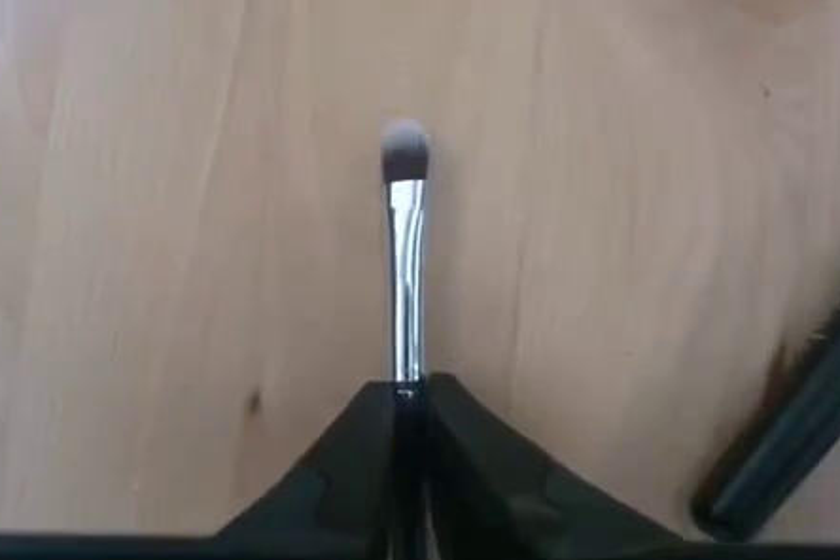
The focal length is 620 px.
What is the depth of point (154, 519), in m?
0.10
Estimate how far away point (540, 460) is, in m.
0.08
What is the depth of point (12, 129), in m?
0.10
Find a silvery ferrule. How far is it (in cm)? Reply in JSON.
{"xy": [403, 369], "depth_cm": 9.5}
